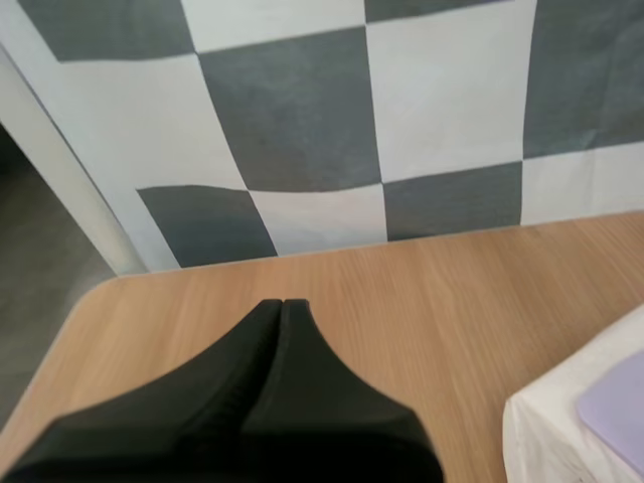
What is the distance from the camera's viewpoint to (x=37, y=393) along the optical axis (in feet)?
1.258

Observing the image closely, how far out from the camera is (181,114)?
387 millimetres

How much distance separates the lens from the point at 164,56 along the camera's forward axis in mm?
352

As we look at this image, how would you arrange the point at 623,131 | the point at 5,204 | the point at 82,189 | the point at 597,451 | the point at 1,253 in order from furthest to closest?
the point at 5,204 > the point at 1,253 > the point at 82,189 > the point at 623,131 > the point at 597,451

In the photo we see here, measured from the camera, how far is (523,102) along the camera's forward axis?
39.2cm

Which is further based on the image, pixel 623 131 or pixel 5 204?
pixel 5 204

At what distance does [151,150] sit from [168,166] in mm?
23

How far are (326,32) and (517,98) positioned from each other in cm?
20.1

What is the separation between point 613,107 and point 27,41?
22.11 inches

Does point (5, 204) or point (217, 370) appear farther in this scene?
point (5, 204)

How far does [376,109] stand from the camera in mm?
390

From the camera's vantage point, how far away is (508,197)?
1.440 feet

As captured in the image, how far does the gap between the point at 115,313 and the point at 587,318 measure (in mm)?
492

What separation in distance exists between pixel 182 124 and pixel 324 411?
39.1cm

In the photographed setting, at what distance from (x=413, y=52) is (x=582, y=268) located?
27.3 centimetres

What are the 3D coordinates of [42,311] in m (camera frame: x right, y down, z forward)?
(-1.073, 0.268, 1.451)

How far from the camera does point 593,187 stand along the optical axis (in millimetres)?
433

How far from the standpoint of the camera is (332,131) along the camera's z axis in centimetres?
39.9

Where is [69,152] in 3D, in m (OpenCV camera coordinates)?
(-0.280, -0.095, 0.418)

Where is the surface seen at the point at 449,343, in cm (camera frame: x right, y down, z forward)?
(11.0, 9.5, 35.7)

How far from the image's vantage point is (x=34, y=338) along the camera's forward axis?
53.28 inches

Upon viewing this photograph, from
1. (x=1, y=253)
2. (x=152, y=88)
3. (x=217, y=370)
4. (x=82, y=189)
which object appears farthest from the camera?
(x=1, y=253)

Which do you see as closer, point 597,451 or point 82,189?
point 597,451
